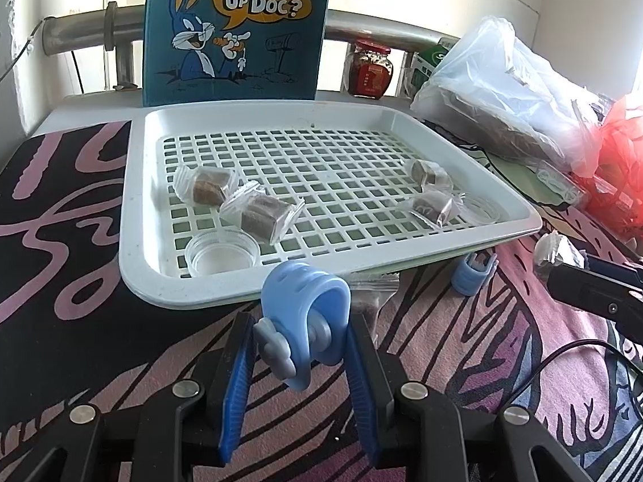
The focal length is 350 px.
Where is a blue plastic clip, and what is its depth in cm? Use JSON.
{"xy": [301, 314], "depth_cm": 9.8}
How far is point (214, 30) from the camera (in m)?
0.411
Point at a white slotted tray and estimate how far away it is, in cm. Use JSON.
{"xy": [203, 296], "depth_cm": 14.4}
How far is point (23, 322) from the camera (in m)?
0.147
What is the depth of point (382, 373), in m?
0.085
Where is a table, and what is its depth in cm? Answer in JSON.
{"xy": [27, 306], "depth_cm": 15.5}
